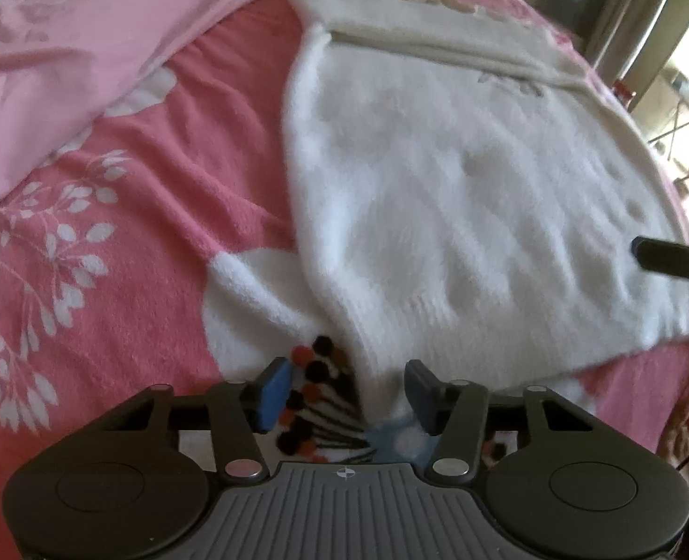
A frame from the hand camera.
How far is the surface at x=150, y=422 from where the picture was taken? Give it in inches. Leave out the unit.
2.9
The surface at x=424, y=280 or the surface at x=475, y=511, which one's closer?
surface at x=475, y=511
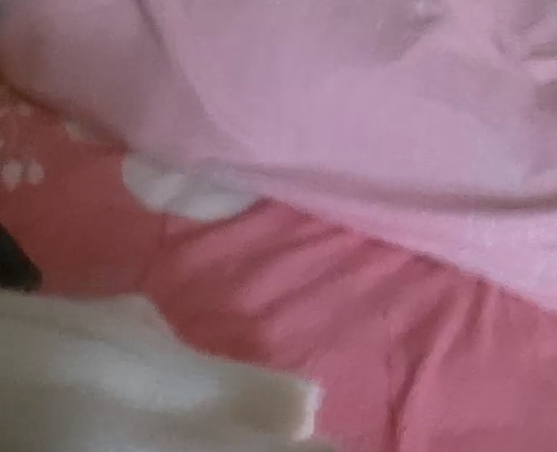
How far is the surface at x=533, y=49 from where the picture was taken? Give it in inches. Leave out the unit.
14.1
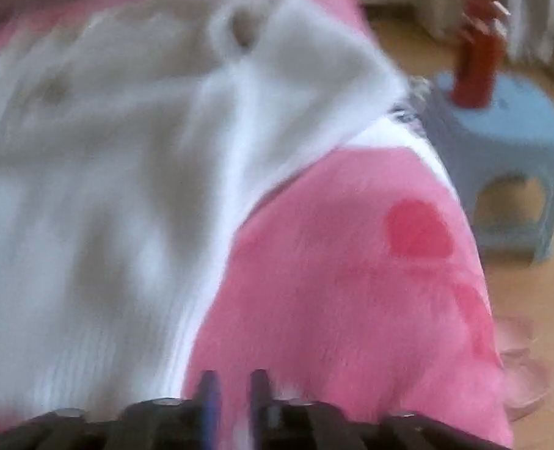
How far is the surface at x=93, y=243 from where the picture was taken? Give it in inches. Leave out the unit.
9.7
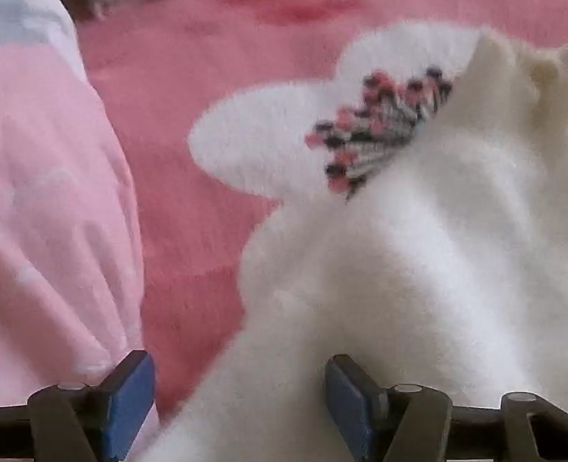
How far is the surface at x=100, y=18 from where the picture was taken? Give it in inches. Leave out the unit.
16.0
